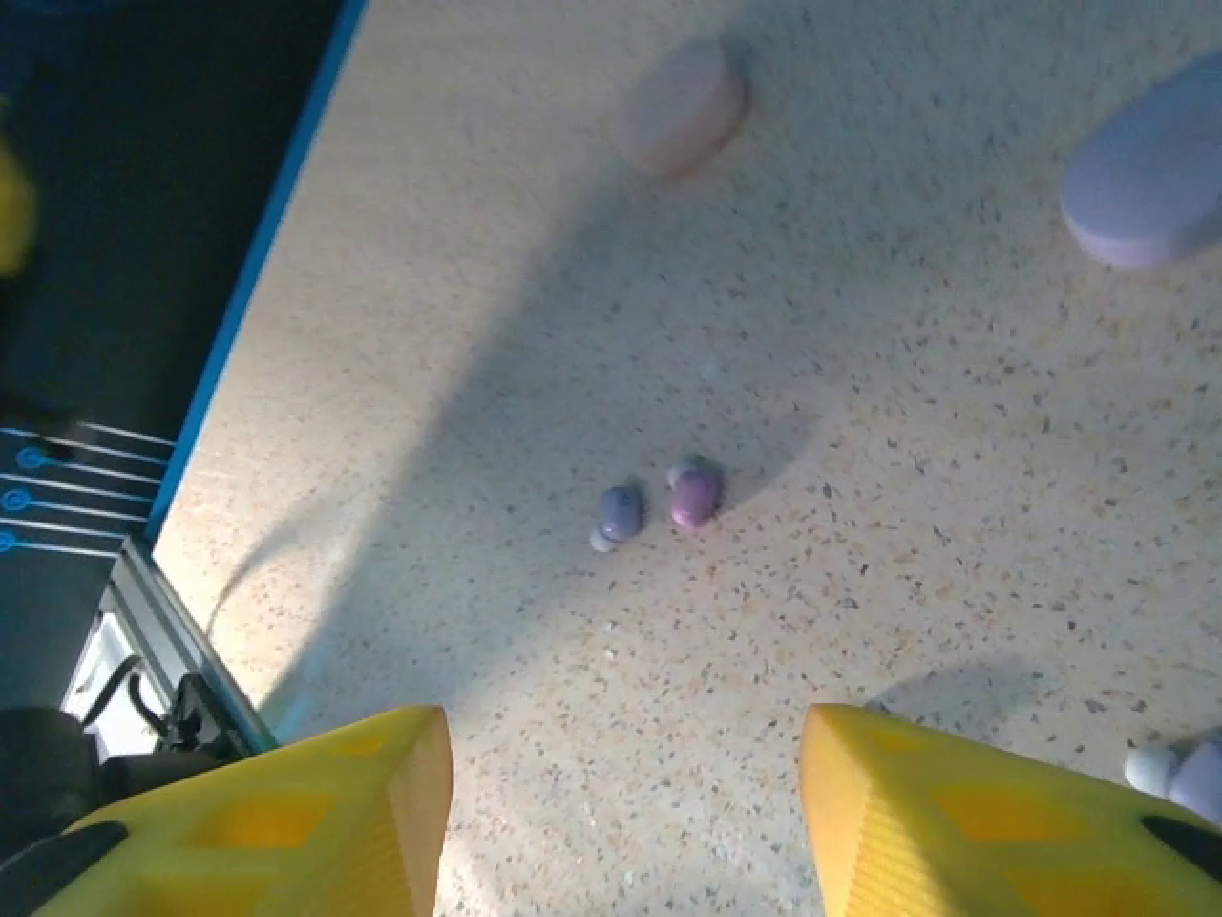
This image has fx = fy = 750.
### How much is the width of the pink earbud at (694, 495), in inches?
Just about 0.8 in.

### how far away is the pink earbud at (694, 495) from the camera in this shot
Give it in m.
Around 0.275 m.

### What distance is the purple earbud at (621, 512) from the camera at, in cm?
Its depth is about 29.5 cm.

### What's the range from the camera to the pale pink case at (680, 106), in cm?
It's about 30.6 cm away.

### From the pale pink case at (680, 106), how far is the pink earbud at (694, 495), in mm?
About 162 mm, straight-line.

